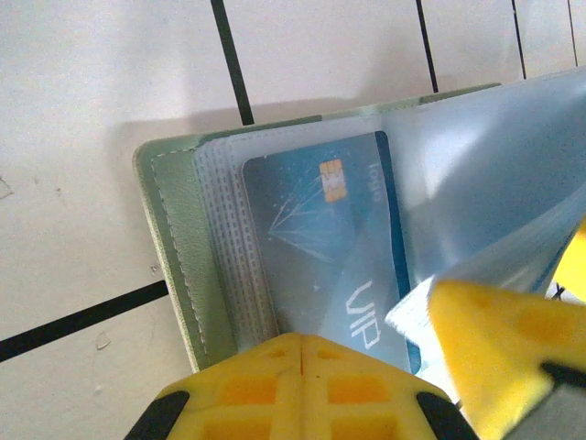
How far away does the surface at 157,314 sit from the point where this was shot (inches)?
Depth: 3.4 inches.
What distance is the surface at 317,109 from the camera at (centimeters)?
That's 11.8 centimeters.
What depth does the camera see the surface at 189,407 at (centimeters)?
6.0 centimeters from the camera.
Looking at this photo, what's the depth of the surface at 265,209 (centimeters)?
8.9 centimeters, roughly.
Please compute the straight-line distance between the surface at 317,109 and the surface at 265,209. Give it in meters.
0.047 meters or so.
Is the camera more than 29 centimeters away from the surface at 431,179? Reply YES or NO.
NO
